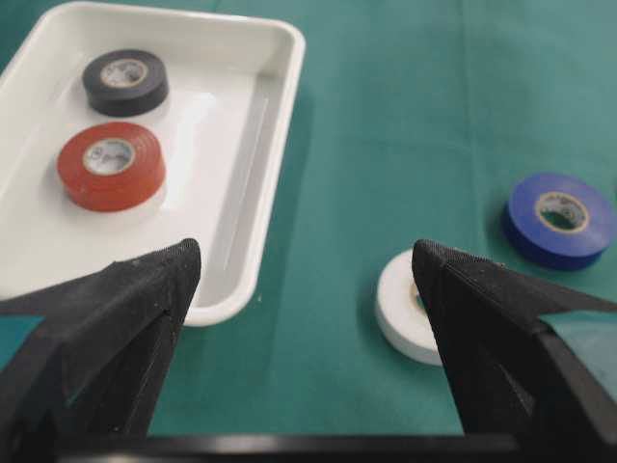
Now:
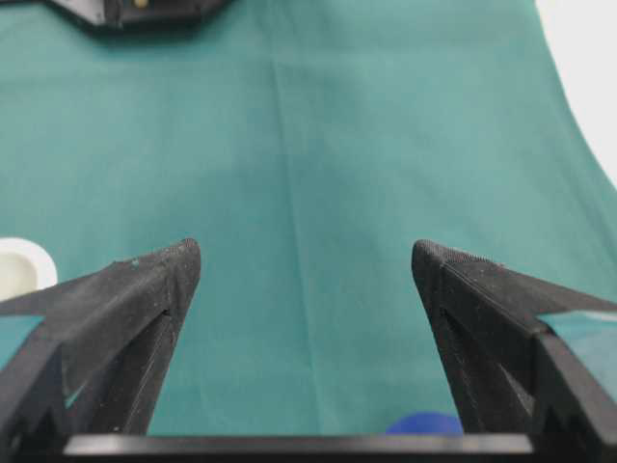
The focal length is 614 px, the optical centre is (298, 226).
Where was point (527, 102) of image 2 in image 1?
out of view
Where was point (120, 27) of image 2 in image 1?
out of view
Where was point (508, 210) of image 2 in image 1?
out of view
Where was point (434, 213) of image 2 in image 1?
[574, 76]
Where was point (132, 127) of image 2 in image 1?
out of view
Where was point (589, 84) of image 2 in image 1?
out of view
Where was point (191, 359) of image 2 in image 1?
[380, 122]
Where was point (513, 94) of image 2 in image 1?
out of view
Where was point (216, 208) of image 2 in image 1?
[405, 45]
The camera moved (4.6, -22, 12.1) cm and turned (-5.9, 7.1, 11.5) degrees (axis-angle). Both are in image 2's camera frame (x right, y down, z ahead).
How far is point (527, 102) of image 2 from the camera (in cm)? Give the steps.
Same point in image 1: out of view, so can't triangulate
Depth by eye ~ 48.7 cm
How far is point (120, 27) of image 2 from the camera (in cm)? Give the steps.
Same point in image 1: out of view, so can't triangulate
Depth by eye ~ 49.8 cm
